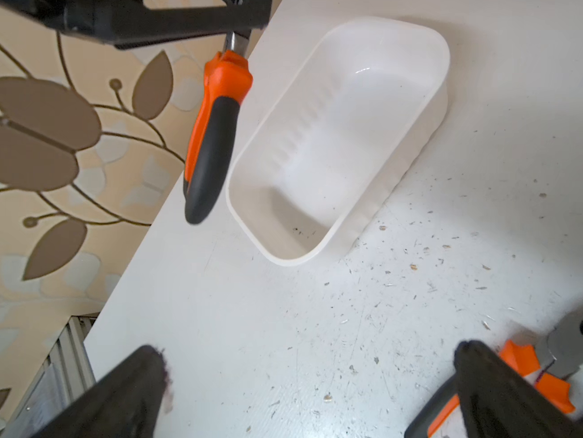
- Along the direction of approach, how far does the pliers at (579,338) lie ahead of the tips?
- roughly 6.7 cm
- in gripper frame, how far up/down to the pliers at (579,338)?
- down 7.0 cm
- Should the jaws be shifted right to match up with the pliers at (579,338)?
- yes
